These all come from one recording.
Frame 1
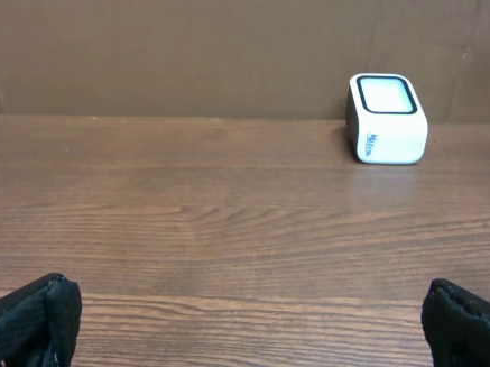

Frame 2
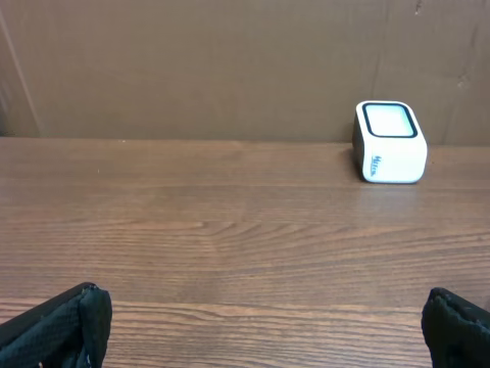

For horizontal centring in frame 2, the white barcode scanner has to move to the left.
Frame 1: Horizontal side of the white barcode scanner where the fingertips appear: left
